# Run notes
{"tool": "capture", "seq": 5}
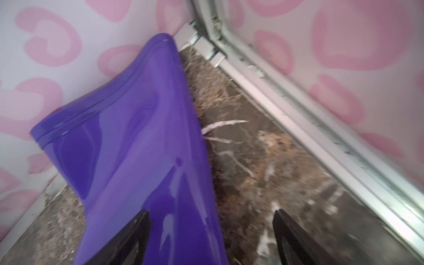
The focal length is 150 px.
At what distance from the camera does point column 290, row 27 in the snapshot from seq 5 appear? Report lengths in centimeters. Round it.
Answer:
13 cm
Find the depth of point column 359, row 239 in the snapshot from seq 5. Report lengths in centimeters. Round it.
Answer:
11 cm
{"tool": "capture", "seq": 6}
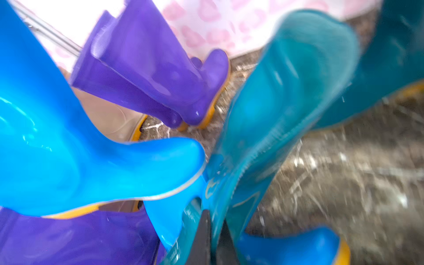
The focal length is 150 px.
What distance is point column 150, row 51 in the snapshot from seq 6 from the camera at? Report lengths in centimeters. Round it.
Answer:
26 cm
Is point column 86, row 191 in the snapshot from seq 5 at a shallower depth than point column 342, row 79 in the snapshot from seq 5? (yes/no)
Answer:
no
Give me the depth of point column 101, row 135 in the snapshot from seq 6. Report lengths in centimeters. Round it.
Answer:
17 cm
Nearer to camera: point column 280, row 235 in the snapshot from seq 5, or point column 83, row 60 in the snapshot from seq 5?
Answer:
point column 280, row 235 in the snapshot from seq 5
